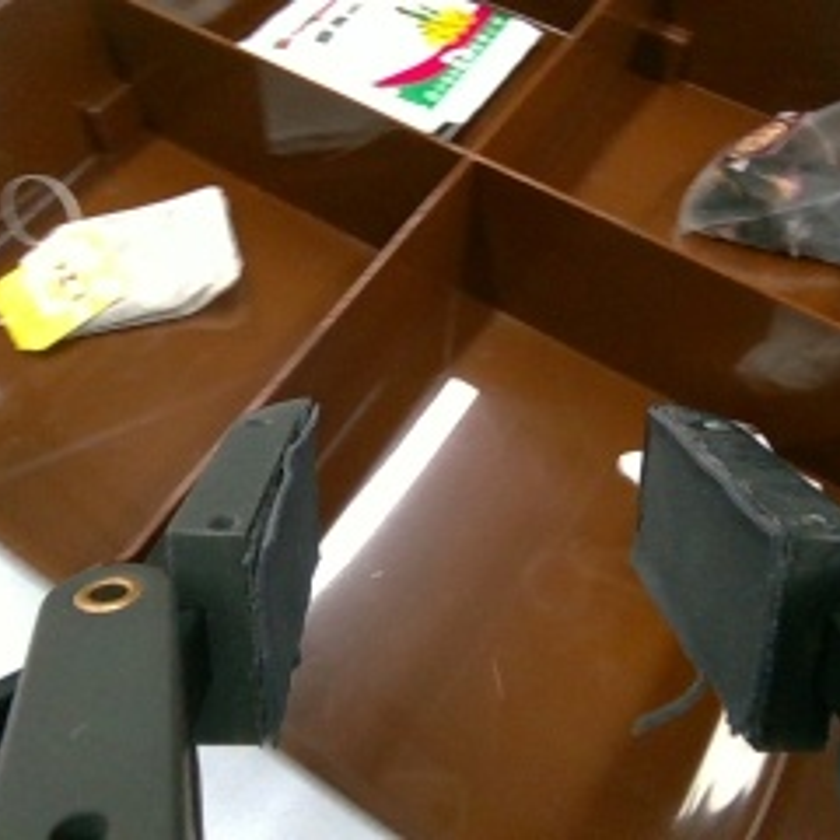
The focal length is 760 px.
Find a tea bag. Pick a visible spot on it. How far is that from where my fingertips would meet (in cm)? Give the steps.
Where the fingertips would meet: at (478, 470), depth ≈ 11.4 cm
Tea bag: at (782, 197), depth ≈ 21.2 cm
Forward = object depth - fingertip depth = 21.2 - 11.4 = 9.8 cm
Right of the fingertips ≈ 9.4 cm
Down from the fingertips ≈ -7.0 cm
Straight-line distance = √(forward² + right² + down²) = √(9.8² + 9.4² + (-7.0)²) = 15.3 cm
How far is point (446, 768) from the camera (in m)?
0.16
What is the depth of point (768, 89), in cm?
24.5
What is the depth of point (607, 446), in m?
0.19
